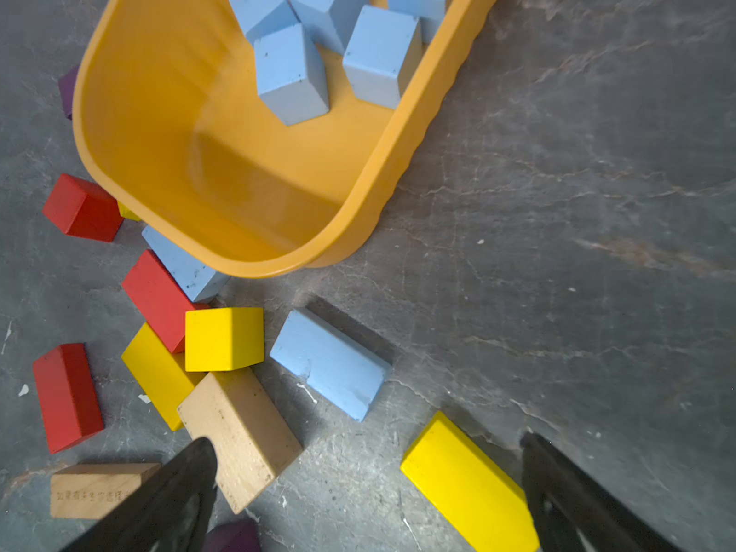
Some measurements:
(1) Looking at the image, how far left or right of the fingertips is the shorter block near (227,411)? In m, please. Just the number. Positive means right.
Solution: -0.071
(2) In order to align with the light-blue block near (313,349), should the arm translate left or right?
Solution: left
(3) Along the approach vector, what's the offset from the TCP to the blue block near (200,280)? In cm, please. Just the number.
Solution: 10.0
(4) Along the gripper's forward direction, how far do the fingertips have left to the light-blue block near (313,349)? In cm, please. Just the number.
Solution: 6.6
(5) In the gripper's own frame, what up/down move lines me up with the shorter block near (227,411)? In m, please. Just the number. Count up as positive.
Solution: -0.038
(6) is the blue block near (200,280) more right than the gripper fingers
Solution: no
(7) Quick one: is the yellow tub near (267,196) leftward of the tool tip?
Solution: yes
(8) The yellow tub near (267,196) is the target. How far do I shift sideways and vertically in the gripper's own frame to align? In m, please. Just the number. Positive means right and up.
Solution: [-0.063, 0.043]
